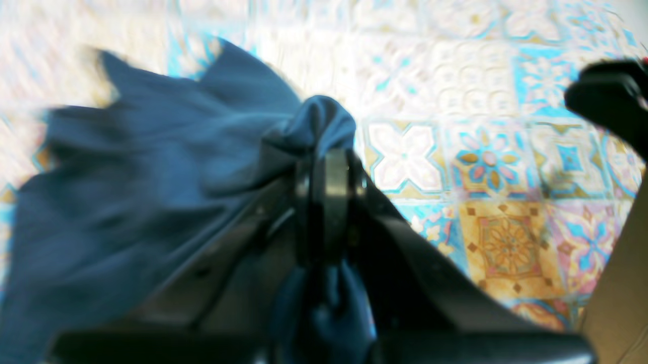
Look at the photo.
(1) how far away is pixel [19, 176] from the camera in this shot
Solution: Close to 23.3 cm.
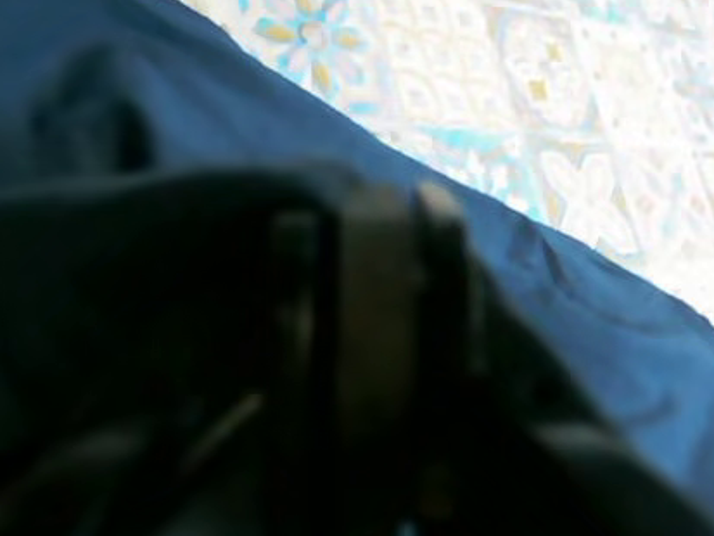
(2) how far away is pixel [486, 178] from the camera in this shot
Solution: Close to 49.8 cm.
